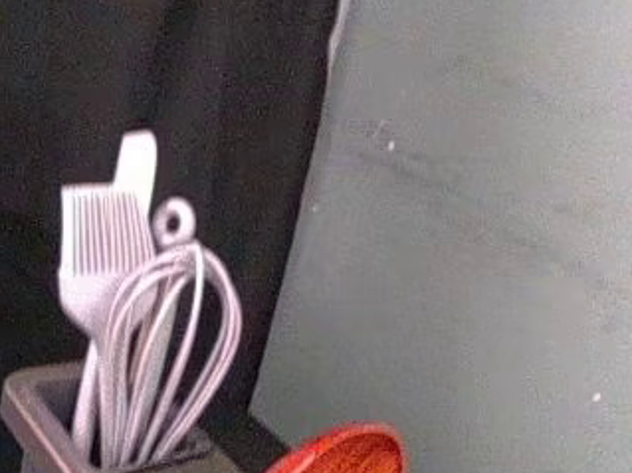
Give me the depth of the point at (105, 470). Use cm. Leave out the unit. -> 27.1
Give me the depth of the point at (442, 378). Use cm. Leave out the unit. -> 86.8
Give me the depth of the point at (183, 30). Use cm. Leave out the unit. -> 89.6
Give me the depth of the point at (286, 382). Use cm. Leave out the unit. -> 104.7
Give me the depth of the point at (361, 185). Use cm. Leave out the unit. -> 93.9
Give me the depth of the point at (157, 270). Use cm. Leave out the unit. -> 27.4
What's the z-distance of the point at (589, 349) from the camera, in cm? Leave out the unit. -> 74.6
Could you tell me how far apart the point at (442, 378) and the point at (361, 185) really are, in cm? Leave out the unit. -> 24.8
